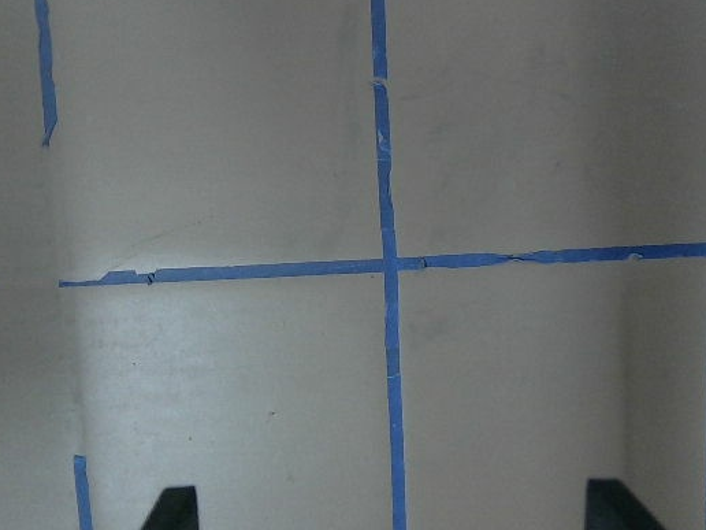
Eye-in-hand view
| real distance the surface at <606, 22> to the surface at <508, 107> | 4 in |
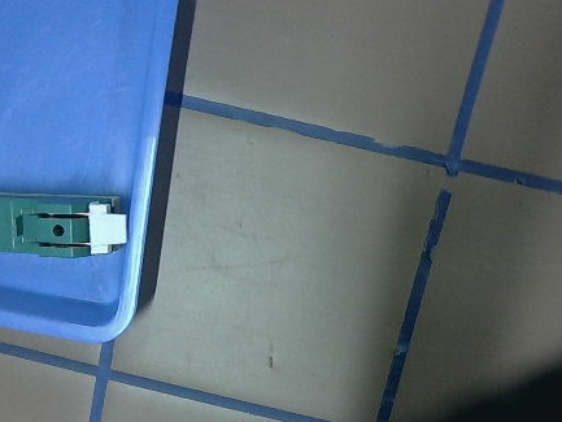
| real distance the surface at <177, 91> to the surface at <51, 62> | 4 in |
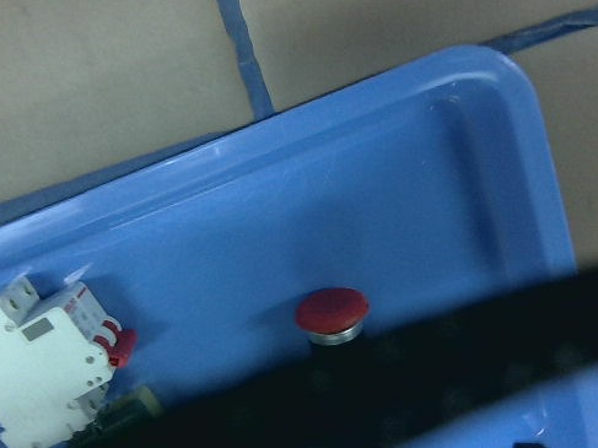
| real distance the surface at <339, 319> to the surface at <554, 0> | 7 in |
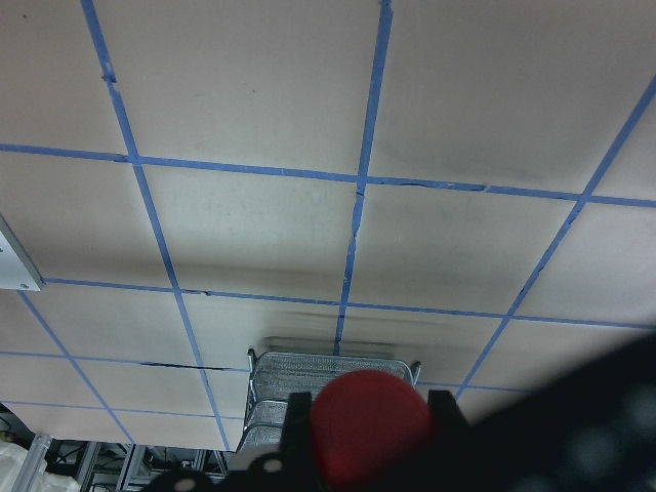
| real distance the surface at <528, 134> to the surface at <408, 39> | 6 in |
